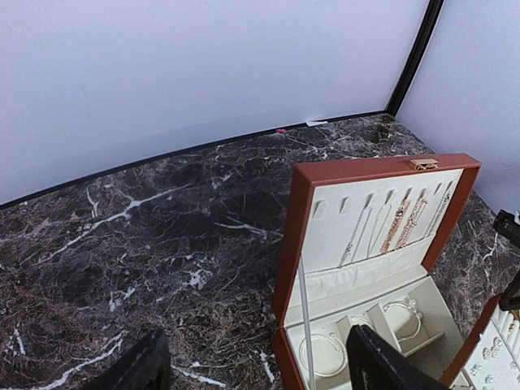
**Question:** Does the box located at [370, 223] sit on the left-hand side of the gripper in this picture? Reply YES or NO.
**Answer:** NO

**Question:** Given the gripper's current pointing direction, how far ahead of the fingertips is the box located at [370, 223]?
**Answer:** About 152 millimetres

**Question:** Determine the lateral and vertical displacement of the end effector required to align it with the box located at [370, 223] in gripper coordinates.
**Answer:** Right 107 millimetres / down 36 millimetres

